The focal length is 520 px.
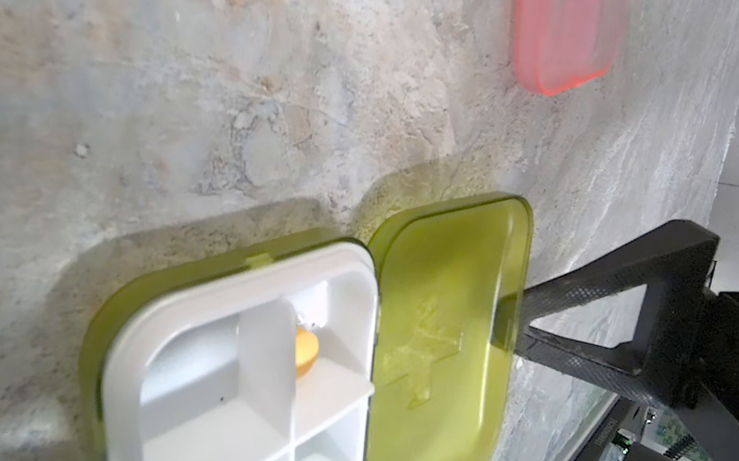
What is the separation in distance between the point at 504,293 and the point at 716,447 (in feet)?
0.280

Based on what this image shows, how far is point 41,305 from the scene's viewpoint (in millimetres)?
75

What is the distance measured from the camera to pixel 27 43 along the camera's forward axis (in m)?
0.065

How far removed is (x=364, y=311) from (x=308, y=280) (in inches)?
0.85

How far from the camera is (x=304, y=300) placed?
11.7 cm

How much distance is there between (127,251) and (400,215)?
77 mm

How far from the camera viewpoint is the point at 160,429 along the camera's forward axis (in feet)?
0.323

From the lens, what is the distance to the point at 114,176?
79 mm

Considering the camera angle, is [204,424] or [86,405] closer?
[86,405]

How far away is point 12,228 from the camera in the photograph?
7.0 centimetres

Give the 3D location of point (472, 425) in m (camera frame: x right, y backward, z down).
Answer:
(0.036, -0.207, 0.068)

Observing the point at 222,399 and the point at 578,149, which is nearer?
the point at 222,399

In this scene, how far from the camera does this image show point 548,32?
17.7cm

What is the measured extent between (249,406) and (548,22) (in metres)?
0.144

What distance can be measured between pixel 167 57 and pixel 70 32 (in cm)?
1.6

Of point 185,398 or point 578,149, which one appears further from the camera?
point 578,149

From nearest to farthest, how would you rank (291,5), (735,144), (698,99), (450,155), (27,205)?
(27,205) < (291,5) < (450,155) < (698,99) < (735,144)

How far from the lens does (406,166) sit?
140mm

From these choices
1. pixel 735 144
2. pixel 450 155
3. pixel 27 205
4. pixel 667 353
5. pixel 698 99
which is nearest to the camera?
pixel 27 205

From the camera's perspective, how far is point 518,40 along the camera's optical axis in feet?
0.540

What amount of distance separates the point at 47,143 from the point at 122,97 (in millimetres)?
13

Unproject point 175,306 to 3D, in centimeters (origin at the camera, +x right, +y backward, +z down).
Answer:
(-3.4, -8.6, 1.2)

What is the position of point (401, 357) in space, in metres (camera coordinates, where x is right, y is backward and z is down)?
(0.008, -0.158, 0.035)
